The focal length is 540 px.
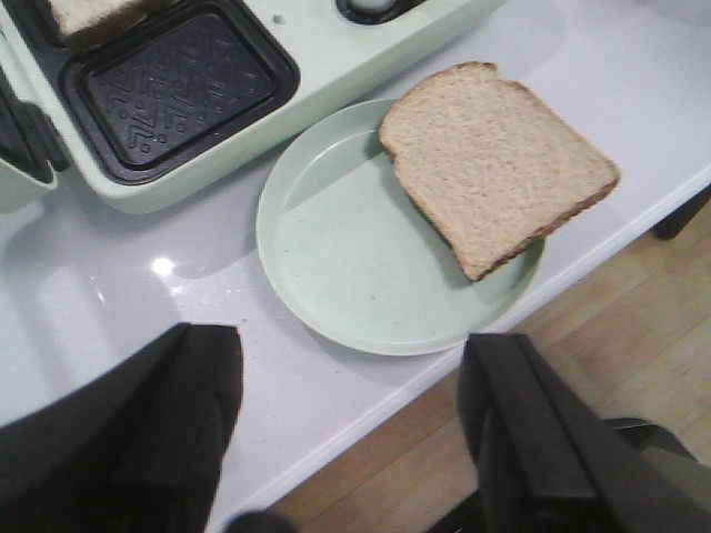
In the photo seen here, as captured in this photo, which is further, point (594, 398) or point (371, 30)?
point (594, 398)

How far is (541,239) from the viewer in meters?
0.330

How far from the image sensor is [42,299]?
363 mm

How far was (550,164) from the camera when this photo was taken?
0.336m

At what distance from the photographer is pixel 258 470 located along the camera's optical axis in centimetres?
30.9

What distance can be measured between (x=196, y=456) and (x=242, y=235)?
29.9 cm

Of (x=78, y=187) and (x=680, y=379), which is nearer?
(x=78, y=187)

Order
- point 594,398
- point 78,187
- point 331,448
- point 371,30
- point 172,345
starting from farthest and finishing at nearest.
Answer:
point 594,398 → point 78,187 → point 371,30 → point 331,448 → point 172,345

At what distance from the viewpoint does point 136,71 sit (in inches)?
14.47

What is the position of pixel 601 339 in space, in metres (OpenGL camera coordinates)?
(0.508, -0.202, -1.137)

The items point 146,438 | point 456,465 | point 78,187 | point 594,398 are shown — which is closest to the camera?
point 146,438

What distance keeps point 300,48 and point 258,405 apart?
229 millimetres

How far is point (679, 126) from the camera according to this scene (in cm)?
38.9

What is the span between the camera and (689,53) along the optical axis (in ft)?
1.361

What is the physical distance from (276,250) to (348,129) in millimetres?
104

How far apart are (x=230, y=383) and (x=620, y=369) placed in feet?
3.844

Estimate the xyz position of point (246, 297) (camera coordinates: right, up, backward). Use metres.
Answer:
(-0.072, -0.036, -0.353)

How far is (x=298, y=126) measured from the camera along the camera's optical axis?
1.201ft

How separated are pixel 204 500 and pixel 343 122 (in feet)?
1.061

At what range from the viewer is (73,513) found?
0.067m

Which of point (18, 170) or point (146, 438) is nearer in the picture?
point (146, 438)

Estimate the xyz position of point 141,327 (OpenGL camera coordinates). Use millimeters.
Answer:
(-137, -54, -350)

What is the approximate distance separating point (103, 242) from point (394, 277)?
0.202 meters
